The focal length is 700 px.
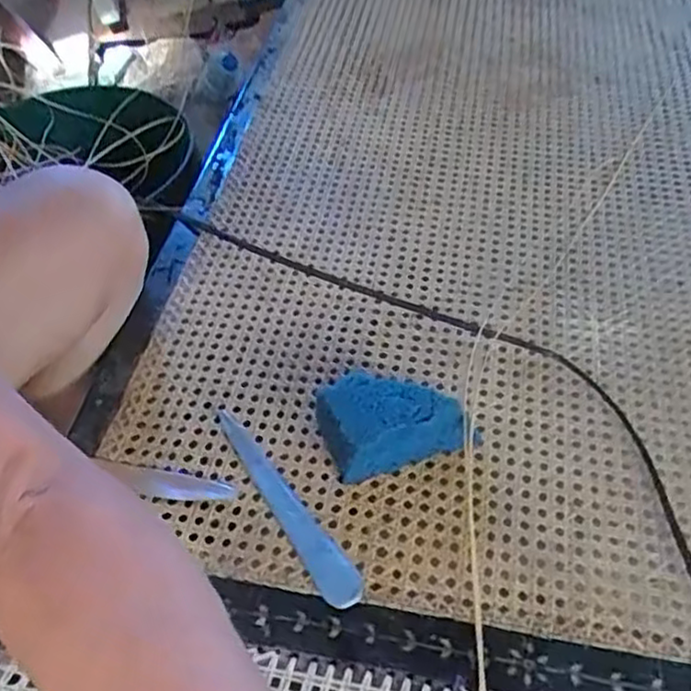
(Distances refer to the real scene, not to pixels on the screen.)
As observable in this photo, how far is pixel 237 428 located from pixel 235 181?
0.33m

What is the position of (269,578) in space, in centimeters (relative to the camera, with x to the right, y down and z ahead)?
(-5.4, 16.6, 49.7)

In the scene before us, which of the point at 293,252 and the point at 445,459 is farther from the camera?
the point at 293,252

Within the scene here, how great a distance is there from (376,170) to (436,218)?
106 mm

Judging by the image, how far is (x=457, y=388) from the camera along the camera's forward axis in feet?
1.96

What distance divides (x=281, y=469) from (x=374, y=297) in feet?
0.64

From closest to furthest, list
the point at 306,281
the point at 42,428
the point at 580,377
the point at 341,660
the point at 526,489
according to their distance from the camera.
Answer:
the point at 42,428 < the point at 341,660 < the point at 526,489 < the point at 580,377 < the point at 306,281

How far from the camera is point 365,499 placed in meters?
0.53

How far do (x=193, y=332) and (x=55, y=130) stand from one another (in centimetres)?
44.0

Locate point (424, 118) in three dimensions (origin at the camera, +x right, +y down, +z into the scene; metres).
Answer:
(0.099, -0.286, 0.881)

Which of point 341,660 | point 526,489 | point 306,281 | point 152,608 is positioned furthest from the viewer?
point 306,281

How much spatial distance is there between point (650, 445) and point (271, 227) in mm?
423

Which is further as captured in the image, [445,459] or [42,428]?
[445,459]

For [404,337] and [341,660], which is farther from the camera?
[404,337]

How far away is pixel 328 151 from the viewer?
827 millimetres

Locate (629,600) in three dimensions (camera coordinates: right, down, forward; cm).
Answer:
(19.7, 17.6, 48.2)

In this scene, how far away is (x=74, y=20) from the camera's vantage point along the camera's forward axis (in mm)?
1907

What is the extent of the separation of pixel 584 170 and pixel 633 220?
89mm

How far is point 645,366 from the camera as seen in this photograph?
0.60 m

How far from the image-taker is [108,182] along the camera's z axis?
23.51 inches

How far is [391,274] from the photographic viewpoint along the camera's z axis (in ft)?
2.28

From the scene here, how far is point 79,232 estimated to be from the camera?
0.60 m

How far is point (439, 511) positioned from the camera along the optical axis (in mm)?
525
